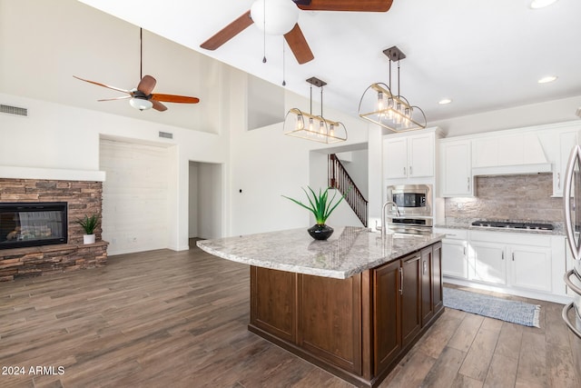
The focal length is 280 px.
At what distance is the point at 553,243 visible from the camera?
3441 mm

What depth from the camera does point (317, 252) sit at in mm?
2084

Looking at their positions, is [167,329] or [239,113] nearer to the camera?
[167,329]

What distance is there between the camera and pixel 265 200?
23.1 feet

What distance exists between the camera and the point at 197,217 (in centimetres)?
899

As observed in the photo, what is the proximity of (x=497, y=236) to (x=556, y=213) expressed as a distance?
0.92m

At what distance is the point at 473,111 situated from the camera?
4.44 metres

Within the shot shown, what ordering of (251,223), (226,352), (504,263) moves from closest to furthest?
(226,352)
(504,263)
(251,223)

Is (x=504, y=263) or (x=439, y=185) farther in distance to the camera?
(x=439, y=185)

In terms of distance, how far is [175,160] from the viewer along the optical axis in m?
6.95

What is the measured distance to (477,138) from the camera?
4230 millimetres

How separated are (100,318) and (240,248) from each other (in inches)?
85.3

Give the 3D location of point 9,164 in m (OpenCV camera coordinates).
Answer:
(-4.82, -0.50, 4.83)

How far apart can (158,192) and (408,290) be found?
652 cm

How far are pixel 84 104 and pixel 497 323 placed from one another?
766 cm

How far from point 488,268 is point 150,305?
4487mm

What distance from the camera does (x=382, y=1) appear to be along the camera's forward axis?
1.58 metres

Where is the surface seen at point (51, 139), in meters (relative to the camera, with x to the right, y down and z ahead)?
(-4.41, -1.00, 5.20)

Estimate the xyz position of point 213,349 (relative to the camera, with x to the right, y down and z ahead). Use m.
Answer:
(-0.67, 1.35, 2.46)

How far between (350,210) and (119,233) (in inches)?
220

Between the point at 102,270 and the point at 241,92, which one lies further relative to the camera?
the point at 241,92

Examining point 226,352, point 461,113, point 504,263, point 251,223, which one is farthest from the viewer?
point 251,223

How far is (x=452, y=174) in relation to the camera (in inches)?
175
